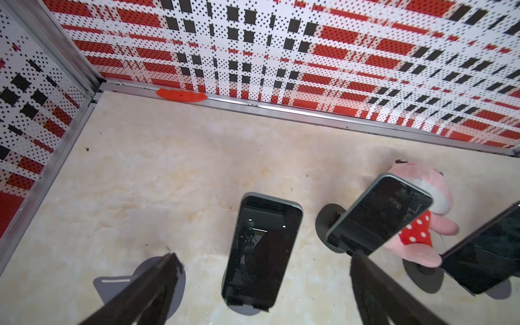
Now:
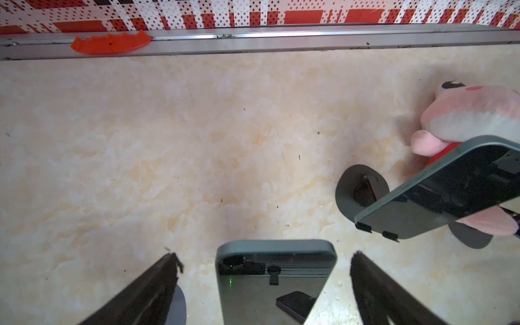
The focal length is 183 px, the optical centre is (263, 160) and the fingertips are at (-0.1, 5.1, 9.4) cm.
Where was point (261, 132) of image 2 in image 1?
[267, 166]
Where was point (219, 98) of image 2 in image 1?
[242, 139]
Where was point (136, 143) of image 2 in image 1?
[181, 156]
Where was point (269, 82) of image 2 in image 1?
[277, 136]
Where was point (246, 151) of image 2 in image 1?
[255, 177]
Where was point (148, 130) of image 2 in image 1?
[191, 150]
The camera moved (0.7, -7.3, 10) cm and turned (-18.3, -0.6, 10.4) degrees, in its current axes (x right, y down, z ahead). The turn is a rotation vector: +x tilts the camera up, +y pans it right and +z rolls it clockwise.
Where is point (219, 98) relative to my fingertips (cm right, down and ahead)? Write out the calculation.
Match in image 1: (242, 139)
Lens distortion: small, but non-square pixels can throw off triangulation
Depth ≈ 28.0 cm
Right of the camera ≈ -6.8 cm
Down from the camera ≈ -8.8 cm
Offset = (right, down, depth) - fingertips = (-6.8, -8.8, 28.0) - (-0.1, 5.1, 9.4) = (-6.7, -13.9, 18.6) cm
Between the fingers? no
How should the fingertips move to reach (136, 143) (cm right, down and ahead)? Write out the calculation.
Match in image 1: (181, 156)
Lens distortion: small
Without the rotation = (181, 156) rotated by (18.3, 0.6, -10.4) degrees = (175, 111)
Disparity in x = 175 - 136 = 39 px
Pixels from centre = 175 - 263 = -88 px
Depth = (focal length * move right - pixels from centre * move ahead) / disparity = (183 * 0.7 - (-88) * 10) / 39 = (128.1 - (-880)) / 39 = 1008.1 / 39 = 25.8 cm
Right of the camera ≈ -18.0 cm
Down from the camera ≈ -2.3 cm
Offset = (right, down, depth) - fingertips = (-18.0, -2.3, 25.8) - (-0.1, 5.1, 9.4) = (-17.9, -7.4, 16.4) cm
Between the fingers? no
